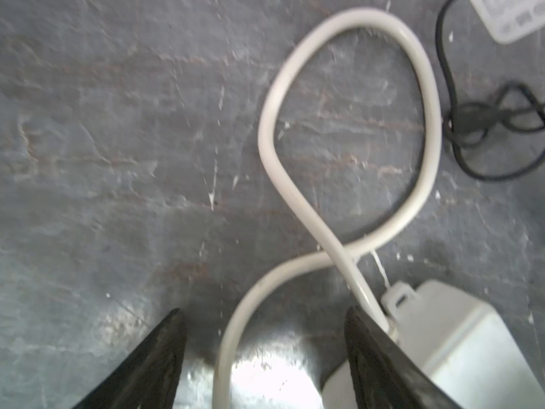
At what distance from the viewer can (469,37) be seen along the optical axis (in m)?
0.125

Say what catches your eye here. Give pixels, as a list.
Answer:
- white cord [269,142]

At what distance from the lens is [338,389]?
10.7 cm

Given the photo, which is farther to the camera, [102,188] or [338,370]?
[338,370]

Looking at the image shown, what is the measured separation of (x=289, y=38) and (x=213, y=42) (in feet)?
0.114

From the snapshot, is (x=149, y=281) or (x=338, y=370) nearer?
(x=149, y=281)

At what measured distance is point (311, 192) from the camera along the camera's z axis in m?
0.108

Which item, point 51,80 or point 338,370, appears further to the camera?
point 338,370

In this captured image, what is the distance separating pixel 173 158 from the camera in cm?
9.4

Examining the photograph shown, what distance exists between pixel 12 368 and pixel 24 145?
0.078 m

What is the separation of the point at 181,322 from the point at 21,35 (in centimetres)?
12.0

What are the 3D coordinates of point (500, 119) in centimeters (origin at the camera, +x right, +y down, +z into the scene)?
(12.5, -4.4, 12.7)

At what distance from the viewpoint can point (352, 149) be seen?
0.368 ft

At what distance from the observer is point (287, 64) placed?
10.2cm

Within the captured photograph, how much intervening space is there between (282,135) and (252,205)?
33 millimetres

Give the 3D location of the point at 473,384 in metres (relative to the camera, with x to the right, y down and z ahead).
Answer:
(0.076, 0.064, 0.092)

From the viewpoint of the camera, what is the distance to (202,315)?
100mm

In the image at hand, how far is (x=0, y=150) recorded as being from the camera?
8.1cm
